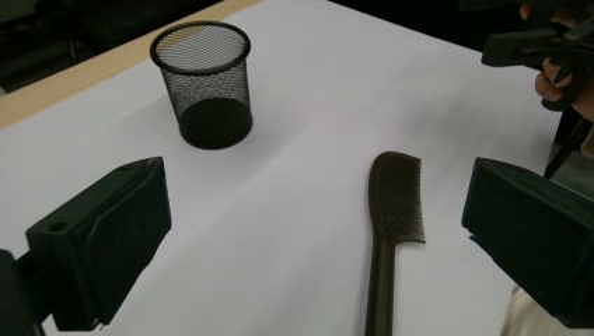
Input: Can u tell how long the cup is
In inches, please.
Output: 5.0 inches
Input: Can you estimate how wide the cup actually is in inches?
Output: 2.9 inches
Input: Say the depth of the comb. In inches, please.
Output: 11.1 inches
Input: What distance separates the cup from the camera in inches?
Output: 10.3 inches
